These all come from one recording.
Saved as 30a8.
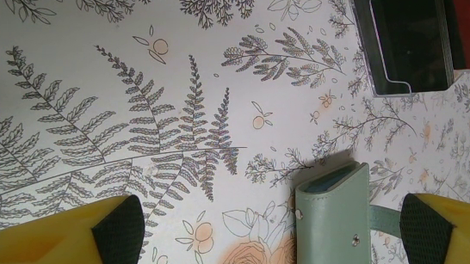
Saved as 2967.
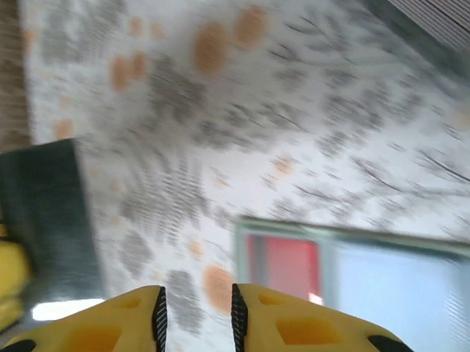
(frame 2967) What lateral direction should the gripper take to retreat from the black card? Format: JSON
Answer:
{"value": "right"}
